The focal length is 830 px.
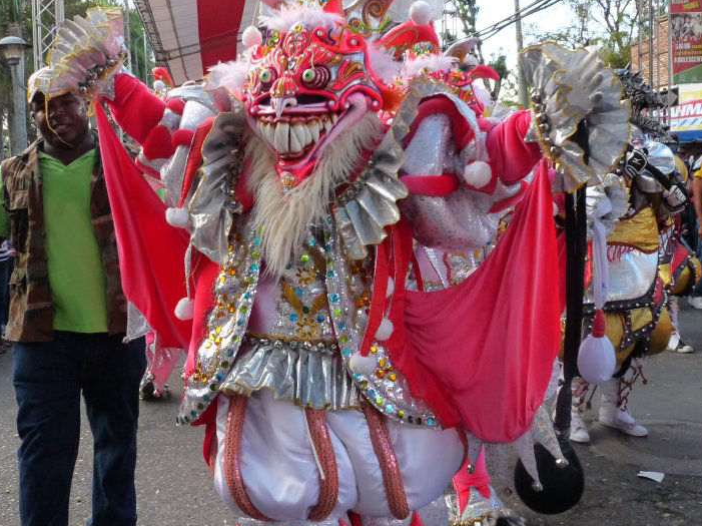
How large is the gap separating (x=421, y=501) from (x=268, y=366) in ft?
1.82

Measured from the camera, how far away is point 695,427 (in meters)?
4.96

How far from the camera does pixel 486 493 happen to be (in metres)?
3.56

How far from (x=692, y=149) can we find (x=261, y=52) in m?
9.99

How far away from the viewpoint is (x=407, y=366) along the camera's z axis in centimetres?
226

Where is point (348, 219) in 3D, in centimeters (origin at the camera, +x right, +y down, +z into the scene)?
(-1, -12, 223)

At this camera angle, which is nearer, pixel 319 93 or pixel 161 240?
pixel 319 93

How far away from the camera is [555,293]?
90.8 inches

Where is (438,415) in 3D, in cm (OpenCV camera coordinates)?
(24, 42, 228)

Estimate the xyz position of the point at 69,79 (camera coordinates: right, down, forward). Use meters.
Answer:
(-0.81, -0.53, 2.39)

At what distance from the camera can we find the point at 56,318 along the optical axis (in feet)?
9.58

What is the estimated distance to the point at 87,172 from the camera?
2.97 m

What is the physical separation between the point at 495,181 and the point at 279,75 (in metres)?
0.66

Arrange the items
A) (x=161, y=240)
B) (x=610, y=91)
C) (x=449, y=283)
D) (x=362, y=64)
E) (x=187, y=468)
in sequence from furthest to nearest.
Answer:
(x=187, y=468), (x=449, y=283), (x=161, y=240), (x=362, y=64), (x=610, y=91)

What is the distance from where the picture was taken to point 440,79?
2439 millimetres

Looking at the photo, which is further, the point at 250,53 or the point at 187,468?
the point at 187,468

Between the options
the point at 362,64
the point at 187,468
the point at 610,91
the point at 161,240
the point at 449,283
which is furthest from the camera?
the point at 187,468

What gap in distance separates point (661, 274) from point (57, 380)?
3.73m

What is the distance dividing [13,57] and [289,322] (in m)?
13.4

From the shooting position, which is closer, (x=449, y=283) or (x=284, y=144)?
(x=284, y=144)

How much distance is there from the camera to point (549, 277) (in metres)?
2.31

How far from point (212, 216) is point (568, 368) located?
1.08m

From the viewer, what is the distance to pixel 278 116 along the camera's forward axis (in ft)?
7.35
